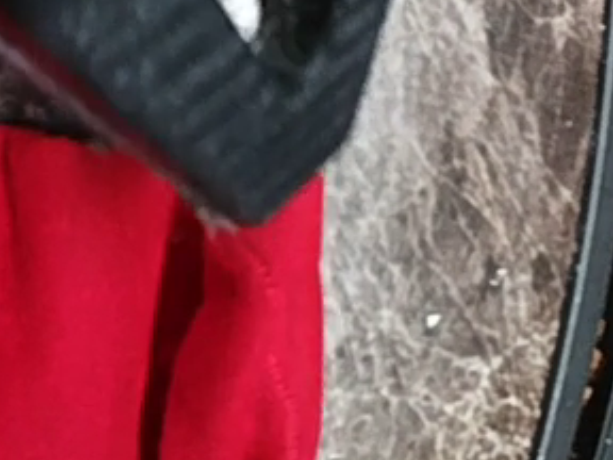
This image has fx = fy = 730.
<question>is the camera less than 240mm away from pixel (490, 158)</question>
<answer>Yes</answer>
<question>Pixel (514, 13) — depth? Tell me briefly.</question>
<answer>The photo places pixel (514, 13) at a depth of 108mm.</answer>
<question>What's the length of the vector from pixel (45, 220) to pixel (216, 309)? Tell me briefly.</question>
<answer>The distance from pixel (45, 220) to pixel (216, 309) is 22mm.</answer>
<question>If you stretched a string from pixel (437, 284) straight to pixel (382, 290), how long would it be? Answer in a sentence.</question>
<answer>In the real scene, pixel (437, 284) and pixel (382, 290) are separated by 10mm, point to point.</answer>
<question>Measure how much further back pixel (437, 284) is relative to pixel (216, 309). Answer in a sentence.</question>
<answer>Taking pixel (216, 309) as the reference, pixel (437, 284) is farther away by 23mm.</answer>
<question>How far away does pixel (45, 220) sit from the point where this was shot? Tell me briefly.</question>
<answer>The distance between the lens and pixel (45, 220) is 78mm.</answer>
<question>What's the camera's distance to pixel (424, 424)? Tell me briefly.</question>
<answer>Looking through the camera, pixel (424, 424) is about 112mm away.</answer>
